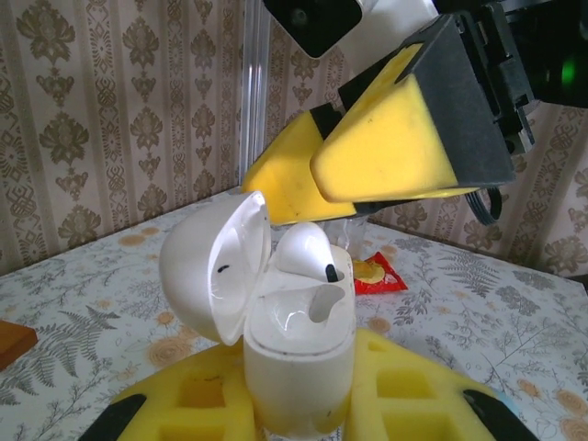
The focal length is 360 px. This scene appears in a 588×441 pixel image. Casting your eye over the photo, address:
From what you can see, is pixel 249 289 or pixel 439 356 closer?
pixel 249 289

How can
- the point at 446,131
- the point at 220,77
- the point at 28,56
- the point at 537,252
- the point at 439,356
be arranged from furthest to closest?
the point at 220,77
the point at 537,252
the point at 28,56
the point at 439,356
the point at 446,131

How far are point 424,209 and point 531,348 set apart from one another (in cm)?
35.5

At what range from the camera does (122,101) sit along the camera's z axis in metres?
0.562

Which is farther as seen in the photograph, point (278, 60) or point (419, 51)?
point (278, 60)

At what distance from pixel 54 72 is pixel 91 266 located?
0.264 m

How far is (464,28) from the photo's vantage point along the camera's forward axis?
4.98 inches

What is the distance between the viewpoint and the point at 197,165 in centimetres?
75.4

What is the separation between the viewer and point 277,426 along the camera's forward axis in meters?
0.062

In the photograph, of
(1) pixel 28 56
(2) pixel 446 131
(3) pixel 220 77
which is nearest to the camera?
(2) pixel 446 131

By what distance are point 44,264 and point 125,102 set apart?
0.272 metres

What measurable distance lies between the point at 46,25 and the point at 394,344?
1.862 ft

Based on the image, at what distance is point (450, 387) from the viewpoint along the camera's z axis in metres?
0.062

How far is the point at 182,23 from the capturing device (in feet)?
2.039

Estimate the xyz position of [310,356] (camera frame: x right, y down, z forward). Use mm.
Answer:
(2, 21, 56)

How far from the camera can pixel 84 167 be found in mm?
537

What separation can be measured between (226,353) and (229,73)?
0.780 metres

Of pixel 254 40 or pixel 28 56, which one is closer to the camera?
pixel 28 56

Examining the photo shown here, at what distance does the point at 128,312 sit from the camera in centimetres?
41.7

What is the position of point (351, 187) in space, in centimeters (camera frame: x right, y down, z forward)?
(1.6, -1.0, 10.6)

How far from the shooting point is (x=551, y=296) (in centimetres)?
54.1

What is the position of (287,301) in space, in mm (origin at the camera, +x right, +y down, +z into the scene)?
(-2, 16, 71)

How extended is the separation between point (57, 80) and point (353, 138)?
1.722 ft
